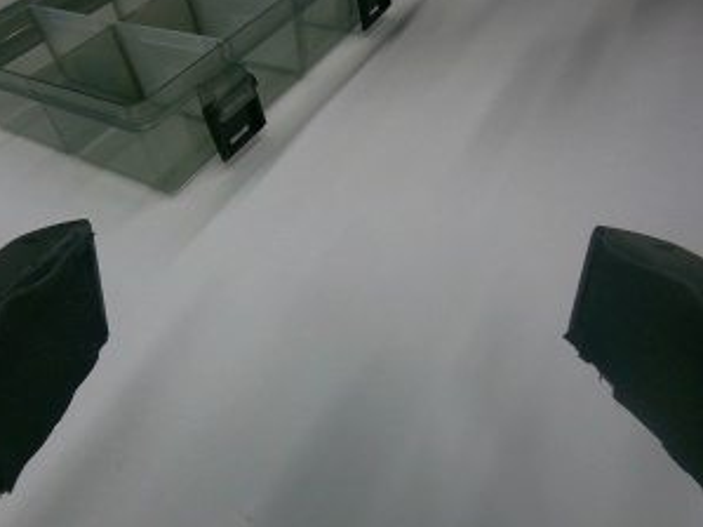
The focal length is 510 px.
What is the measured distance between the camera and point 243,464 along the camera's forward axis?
0.13 meters

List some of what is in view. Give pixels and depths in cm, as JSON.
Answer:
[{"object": "black latch", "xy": [231, 116], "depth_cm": 19.5}, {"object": "box", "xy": [121, 78], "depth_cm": 22.5}]

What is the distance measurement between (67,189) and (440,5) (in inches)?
8.70

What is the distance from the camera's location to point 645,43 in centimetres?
24.7

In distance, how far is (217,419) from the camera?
137 millimetres

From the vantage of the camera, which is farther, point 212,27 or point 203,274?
point 212,27

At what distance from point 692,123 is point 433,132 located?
9.6 cm

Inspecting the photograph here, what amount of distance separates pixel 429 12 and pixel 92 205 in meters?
0.21

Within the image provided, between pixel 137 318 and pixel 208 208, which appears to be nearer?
pixel 137 318

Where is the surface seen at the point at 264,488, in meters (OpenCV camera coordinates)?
(-0.022, 0.056, 0.125)

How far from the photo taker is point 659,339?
6.9 centimetres

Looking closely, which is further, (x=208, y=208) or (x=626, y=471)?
(x=208, y=208)

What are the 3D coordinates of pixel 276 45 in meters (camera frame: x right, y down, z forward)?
(-0.033, -0.094, 0.218)

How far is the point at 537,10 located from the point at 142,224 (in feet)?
0.76

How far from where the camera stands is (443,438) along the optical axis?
0.433ft

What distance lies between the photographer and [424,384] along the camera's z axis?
0.14 metres

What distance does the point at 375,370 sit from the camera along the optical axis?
145 millimetres

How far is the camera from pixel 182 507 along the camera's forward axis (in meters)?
0.12
